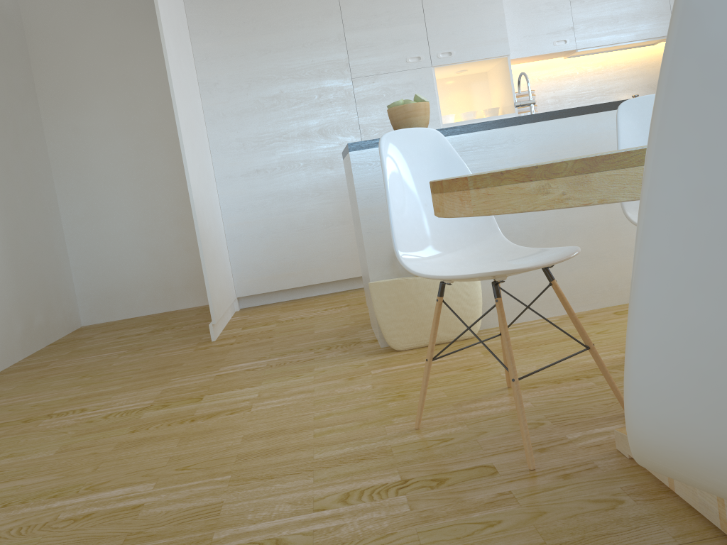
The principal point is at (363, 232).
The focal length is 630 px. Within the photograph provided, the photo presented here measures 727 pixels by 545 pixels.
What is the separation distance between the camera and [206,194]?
13.4 feet

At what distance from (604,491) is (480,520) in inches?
11.1

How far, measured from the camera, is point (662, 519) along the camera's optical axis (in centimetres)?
123

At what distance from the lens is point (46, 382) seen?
3.31 m

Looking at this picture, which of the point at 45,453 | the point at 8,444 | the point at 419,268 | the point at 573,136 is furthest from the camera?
the point at 573,136

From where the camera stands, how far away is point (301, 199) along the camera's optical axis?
182 inches

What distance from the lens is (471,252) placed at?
1.96 meters

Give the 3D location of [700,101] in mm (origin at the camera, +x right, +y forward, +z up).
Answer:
(184, 342, 71)

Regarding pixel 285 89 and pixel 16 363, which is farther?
pixel 285 89

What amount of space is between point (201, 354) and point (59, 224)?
2.40 meters

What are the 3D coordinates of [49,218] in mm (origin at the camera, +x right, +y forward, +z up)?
(-2430, 4859, 113)

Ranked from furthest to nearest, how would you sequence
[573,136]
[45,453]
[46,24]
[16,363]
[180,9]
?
[46,24]
[180,9]
[16,363]
[573,136]
[45,453]

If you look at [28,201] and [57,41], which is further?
[57,41]

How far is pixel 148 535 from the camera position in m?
1.50

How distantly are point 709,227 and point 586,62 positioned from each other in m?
5.44

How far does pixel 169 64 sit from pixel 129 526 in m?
2.68

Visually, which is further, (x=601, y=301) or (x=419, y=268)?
(x=601, y=301)

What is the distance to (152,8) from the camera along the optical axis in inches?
199

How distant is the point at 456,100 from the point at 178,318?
2842 mm

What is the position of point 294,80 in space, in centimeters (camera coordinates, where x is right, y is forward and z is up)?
(-50, 457, 111)

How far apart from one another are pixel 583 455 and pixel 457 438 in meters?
0.36

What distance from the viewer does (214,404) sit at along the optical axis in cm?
244

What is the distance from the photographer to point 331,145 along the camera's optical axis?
15.1 ft
